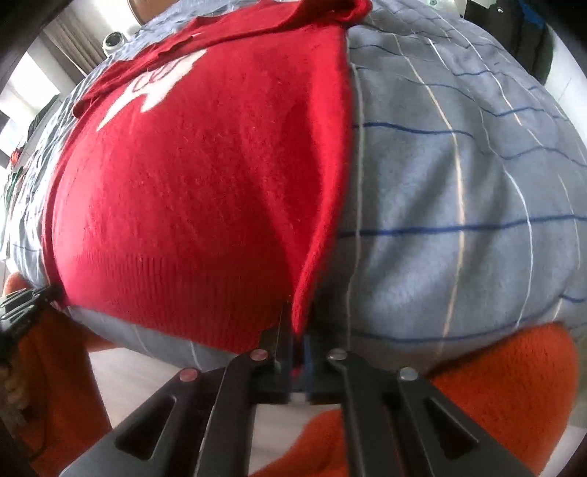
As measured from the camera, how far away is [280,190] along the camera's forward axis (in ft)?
0.349

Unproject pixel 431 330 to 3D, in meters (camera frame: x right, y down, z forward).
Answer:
(0.063, 0.036, 0.090)

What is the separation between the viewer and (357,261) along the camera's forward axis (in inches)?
3.96

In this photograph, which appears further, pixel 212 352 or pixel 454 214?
pixel 212 352

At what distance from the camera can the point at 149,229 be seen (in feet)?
0.336

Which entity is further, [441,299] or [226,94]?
[226,94]

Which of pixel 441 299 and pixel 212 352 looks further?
pixel 212 352

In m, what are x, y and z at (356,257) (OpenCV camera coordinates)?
(0.027, 0.002, 0.101)

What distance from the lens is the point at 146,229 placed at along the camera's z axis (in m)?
0.103

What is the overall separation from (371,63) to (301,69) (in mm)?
47

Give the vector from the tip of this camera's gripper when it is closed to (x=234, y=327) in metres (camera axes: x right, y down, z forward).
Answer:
(-0.034, 0.003, -0.016)

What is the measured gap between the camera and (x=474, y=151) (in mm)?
83

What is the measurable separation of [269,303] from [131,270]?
0.268 ft

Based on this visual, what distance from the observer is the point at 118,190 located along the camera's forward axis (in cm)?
10.7

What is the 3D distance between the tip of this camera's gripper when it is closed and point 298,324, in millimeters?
34

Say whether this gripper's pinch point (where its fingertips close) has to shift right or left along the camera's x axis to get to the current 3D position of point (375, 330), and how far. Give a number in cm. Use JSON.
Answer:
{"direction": "right", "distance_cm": 3.6}

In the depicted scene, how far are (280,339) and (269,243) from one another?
0.046 meters

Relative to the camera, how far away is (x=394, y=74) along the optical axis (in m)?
0.100

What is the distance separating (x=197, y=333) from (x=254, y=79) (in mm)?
156

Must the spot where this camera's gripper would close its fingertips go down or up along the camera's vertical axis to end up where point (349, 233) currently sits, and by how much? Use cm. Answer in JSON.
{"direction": "up", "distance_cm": 4.5}

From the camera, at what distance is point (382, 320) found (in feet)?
0.318

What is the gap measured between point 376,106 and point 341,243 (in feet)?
0.246

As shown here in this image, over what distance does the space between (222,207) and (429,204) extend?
0.318ft

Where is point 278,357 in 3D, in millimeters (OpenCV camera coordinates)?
(-7, 39, 78)

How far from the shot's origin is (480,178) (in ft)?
0.263
